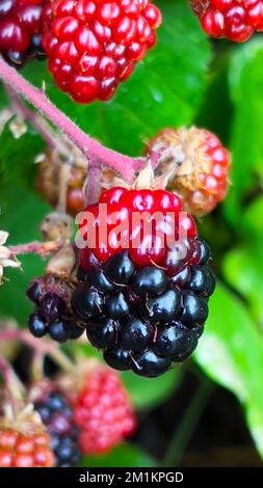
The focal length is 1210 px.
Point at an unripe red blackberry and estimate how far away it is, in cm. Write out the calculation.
Pixel: (142, 280)
Edges: (134, 191), (151, 376)
Span in pixels = √((151 - 134)² + (376 - 191)²) = 186 px
Physical span ≈ 2.2 cm
Depth = focal length × physical span / span in pixels = 1210 × 2.2 / 186 = 14.3 cm
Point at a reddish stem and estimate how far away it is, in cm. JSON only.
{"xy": [36, 248], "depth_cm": 15.8}
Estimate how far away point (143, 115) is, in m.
0.20
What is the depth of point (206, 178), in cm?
17.2
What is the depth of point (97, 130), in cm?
19.8
